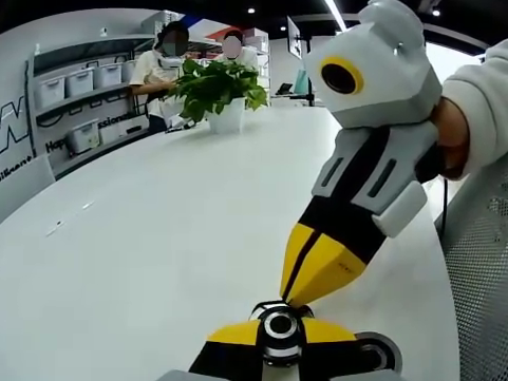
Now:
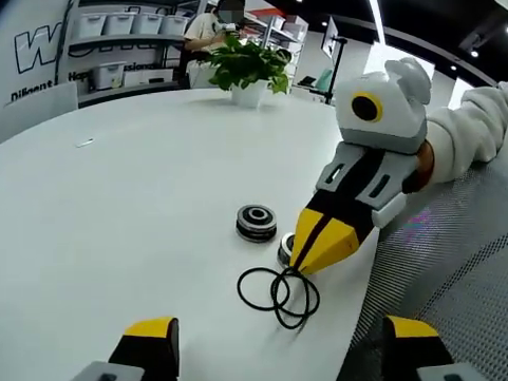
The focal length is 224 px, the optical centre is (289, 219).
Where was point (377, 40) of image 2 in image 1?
[338, 29]
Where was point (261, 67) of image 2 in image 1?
[231, 84]
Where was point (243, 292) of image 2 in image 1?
out of view
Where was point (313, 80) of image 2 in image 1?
[290, 86]
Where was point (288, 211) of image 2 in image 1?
hidden
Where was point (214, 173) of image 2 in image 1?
[200, 243]
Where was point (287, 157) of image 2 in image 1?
[293, 185]
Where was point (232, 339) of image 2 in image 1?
out of view
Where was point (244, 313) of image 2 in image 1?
out of view
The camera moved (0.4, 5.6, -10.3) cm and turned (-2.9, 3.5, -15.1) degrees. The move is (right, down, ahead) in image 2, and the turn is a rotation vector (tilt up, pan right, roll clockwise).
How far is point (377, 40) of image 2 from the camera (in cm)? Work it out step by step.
Match in image 1: (338, 29)
Lens distortion: too large to triangulate
Depth by eye ≈ 371.0 cm
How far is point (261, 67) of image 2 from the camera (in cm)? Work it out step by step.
Match in image 1: (231, 84)
Lens distortion: too large to triangulate
Depth by eye ≈ 70.3 cm
